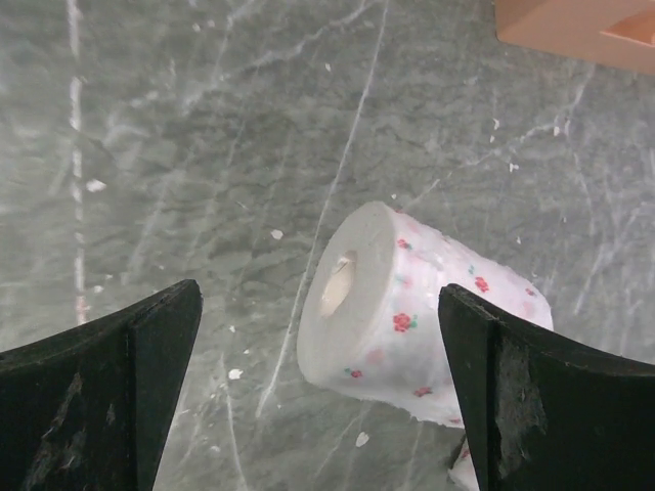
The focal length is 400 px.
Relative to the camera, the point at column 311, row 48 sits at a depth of 11.5 inches.
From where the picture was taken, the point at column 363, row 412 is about 11.5 inches away.
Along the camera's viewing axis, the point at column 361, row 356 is 7.6 inches out.
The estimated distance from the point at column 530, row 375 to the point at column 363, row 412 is 9.1 inches.
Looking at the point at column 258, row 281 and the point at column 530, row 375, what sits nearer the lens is the point at column 530, row 375.
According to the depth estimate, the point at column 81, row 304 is 8.9 inches from the camera.
